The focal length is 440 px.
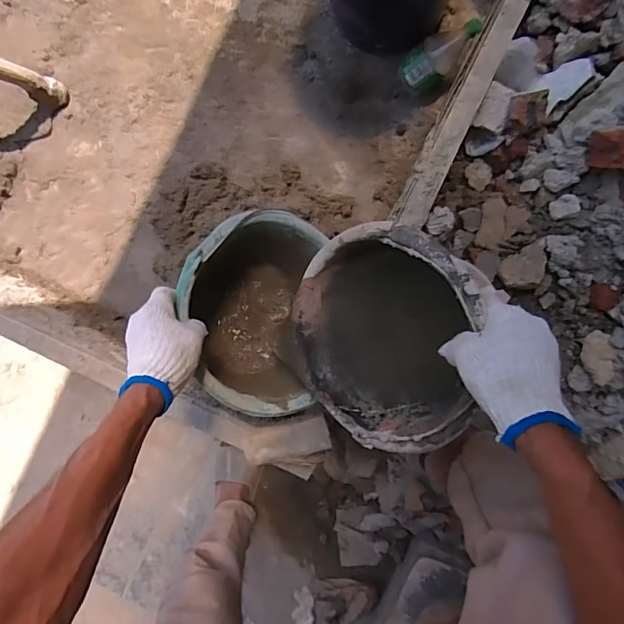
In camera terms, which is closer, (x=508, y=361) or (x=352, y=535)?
(x=508, y=361)

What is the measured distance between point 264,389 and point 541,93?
63.1 cm

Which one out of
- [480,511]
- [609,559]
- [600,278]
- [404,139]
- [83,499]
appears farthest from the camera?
[404,139]

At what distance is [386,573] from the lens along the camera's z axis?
3.400 ft

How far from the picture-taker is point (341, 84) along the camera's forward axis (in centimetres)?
102.1

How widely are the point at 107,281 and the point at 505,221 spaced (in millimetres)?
874

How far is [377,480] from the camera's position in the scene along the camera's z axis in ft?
3.07

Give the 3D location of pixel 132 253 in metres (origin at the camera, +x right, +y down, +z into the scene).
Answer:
(-0.436, -0.141, 1.063)

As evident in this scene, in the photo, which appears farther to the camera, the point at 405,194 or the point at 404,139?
the point at 404,139

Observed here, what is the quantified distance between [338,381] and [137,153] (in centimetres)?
79.0

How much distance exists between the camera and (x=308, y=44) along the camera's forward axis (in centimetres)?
100.9

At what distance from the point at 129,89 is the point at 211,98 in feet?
0.64

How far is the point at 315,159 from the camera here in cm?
102.2

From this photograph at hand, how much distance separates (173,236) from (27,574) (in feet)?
2.64

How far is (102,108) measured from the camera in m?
1.04

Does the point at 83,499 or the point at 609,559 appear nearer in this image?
the point at 609,559

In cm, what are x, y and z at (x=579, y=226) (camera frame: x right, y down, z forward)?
(41.6, -13.3, 68.2)

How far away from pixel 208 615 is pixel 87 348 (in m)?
0.47

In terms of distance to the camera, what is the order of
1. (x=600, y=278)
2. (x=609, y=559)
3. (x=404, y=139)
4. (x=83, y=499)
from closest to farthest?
(x=609, y=559) < (x=83, y=499) < (x=600, y=278) < (x=404, y=139)

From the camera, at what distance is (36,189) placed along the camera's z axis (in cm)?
106.0

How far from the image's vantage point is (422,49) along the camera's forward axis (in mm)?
920

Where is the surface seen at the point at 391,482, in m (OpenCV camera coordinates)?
(0.165, 0.354, 0.912)

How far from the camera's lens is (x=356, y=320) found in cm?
61.3
